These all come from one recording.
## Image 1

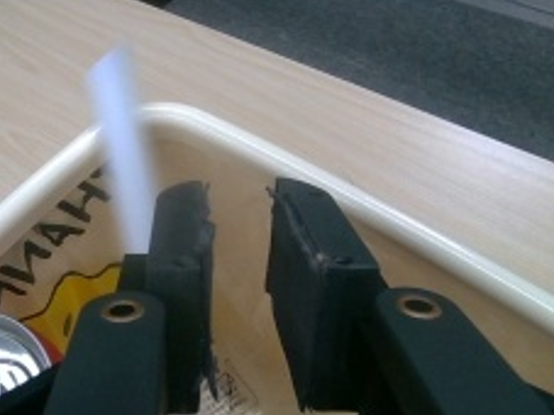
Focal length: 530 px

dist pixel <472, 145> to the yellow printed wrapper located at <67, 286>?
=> 26.8 cm
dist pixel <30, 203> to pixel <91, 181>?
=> 2.3 cm
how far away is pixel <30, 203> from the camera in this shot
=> 14.4 cm
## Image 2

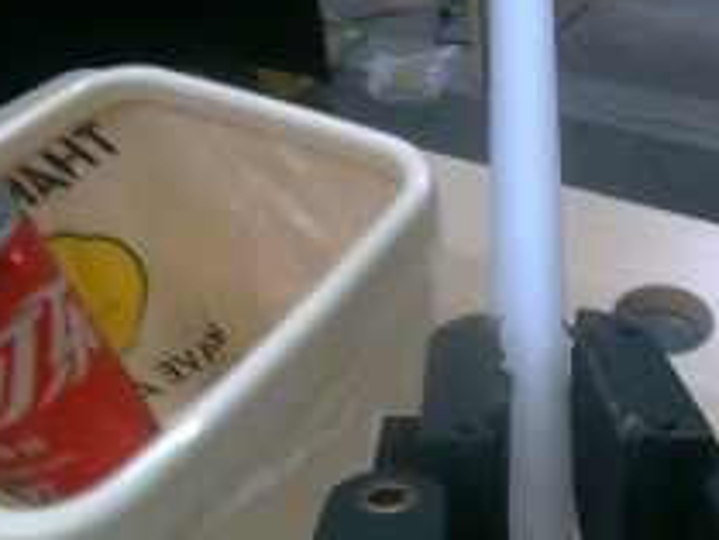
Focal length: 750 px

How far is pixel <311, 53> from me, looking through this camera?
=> 176.6 cm
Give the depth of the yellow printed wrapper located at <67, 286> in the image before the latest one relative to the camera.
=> 17.5 cm
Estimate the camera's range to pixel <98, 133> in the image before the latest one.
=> 15.6 cm
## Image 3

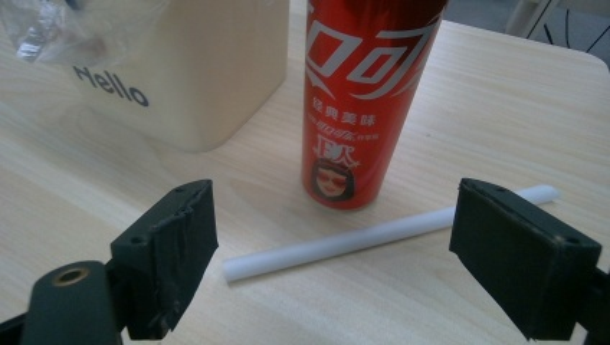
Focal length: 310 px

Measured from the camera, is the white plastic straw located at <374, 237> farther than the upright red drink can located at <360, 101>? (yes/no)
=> Yes
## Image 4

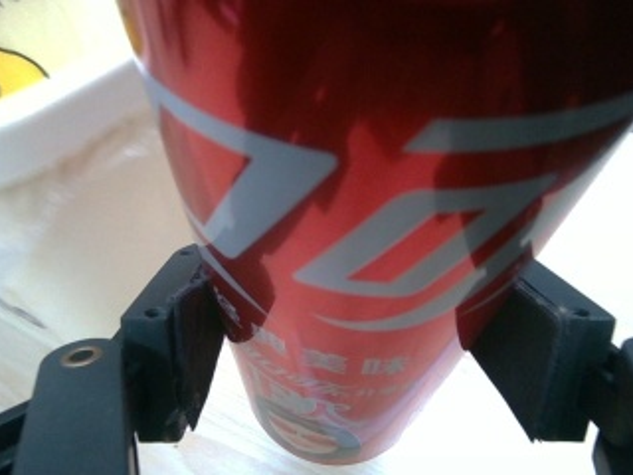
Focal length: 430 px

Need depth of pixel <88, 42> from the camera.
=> 25.3 cm
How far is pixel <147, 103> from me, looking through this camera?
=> 13.6 cm
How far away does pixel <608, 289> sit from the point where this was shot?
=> 24.7 cm
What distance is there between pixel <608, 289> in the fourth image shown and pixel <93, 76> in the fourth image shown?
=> 27.2 cm
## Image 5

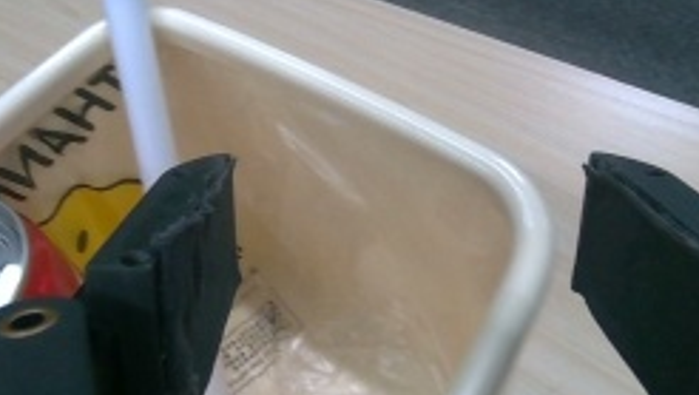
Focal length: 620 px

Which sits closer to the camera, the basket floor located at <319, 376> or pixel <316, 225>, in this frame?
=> Pixel <316, 225>
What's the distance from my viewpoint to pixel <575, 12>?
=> 128.7 cm
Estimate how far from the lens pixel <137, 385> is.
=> 7.0 cm
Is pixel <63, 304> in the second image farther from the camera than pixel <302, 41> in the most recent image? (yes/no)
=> No
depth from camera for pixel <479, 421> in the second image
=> 7.6 cm
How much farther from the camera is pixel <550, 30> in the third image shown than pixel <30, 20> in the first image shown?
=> 120.4 cm
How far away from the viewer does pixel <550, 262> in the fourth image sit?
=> 26.0 cm
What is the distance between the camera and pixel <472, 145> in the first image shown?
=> 35.1 cm
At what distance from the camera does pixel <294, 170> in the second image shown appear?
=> 27.6 cm
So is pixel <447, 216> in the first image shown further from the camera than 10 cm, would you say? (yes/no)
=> Yes
